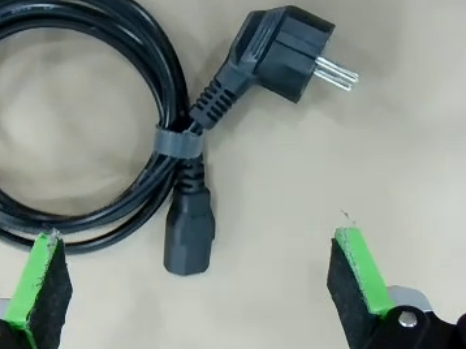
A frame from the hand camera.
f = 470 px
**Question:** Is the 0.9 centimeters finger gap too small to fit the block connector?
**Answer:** yes

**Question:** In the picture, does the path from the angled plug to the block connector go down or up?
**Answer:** down

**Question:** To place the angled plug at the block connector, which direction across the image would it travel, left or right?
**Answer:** left

